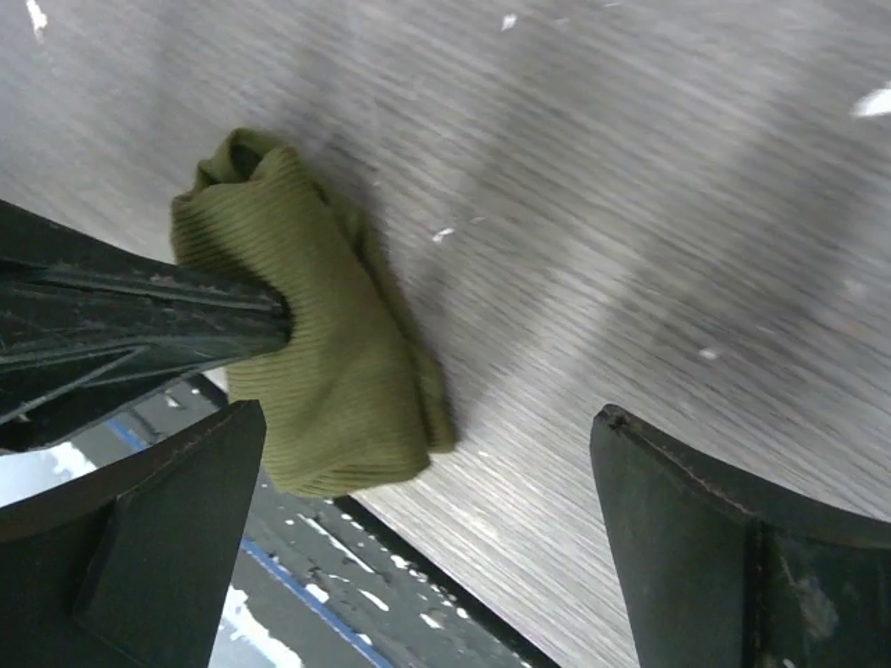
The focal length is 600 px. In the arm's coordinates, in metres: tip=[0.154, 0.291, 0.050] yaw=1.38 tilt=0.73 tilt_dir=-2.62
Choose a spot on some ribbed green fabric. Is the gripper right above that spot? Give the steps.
Ribbed green fabric: at (348, 390)
Going straight down, the gripper lands at: (490, 362)
Offset right in the picture ≈ -0.033 m
Offset up in the picture ≈ -0.005 m
Picture right, in the arm's axes = (cos(yaw), sin(yaw)) = (cos(1.38), sin(1.38)) = (0.190, 0.982)
Picture up, in the arm's axes = (-sin(yaw), cos(yaw)) = (-0.982, 0.190)
Move = offset right × picture right + offset up × picture up = -0.033 × (0.190, 0.982) + (-0.005) × (-0.982, 0.190) = (-0.001, -0.033) m
New position = tip + move = (0.154, 0.291) + (-0.001, -0.033) = (0.153, 0.258) m
Distance to move = √((-0.001)² + (-0.033)²) = 0.033 m
Lined up (within 0.02 m)? 0.033 ≥ 0.02, so no
